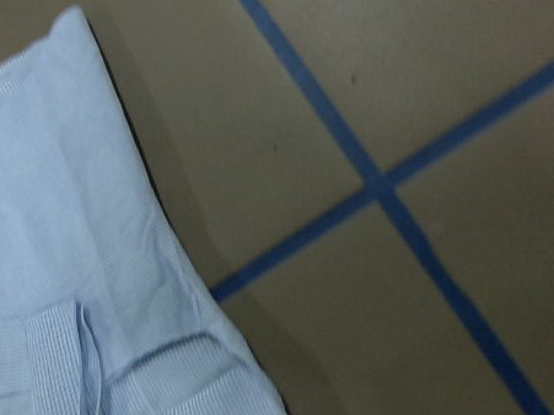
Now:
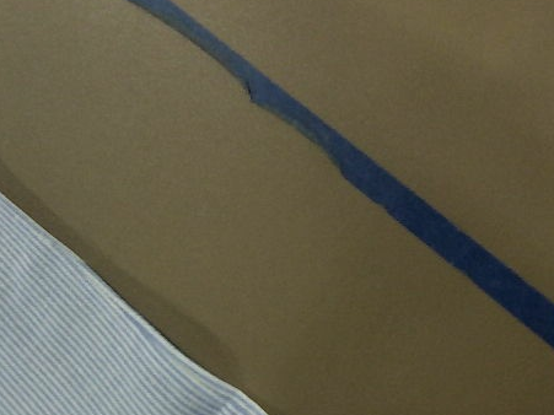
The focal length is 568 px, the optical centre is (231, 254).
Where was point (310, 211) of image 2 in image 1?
out of view
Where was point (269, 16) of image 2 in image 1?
out of view
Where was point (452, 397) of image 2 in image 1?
out of view
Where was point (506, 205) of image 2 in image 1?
out of view
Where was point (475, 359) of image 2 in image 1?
out of view
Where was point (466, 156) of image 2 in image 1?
out of view
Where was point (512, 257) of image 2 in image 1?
out of view
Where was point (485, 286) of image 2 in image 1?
out of view
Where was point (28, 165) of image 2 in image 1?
out of view
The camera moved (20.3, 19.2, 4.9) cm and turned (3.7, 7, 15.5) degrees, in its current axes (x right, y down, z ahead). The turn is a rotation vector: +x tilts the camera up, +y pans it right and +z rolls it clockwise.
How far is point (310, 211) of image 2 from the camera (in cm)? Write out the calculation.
In image 1: out of view, so can't triangulate
Estimated depth ≈ 18.8 cm
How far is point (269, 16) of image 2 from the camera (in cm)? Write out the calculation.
In image 1: out of view, so can't triangulate
Estimated depth ≈ 19.5 cm
